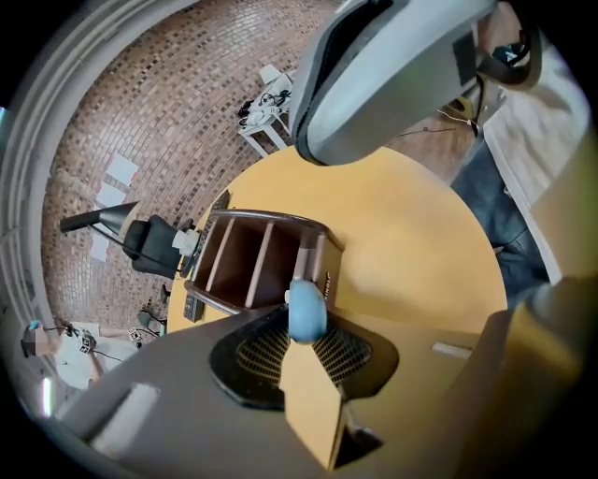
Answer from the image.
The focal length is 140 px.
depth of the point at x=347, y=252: 186 millimetres
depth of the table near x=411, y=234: 146 millimetres
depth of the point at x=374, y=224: 178 millimetres
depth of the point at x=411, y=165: 174 millimetres
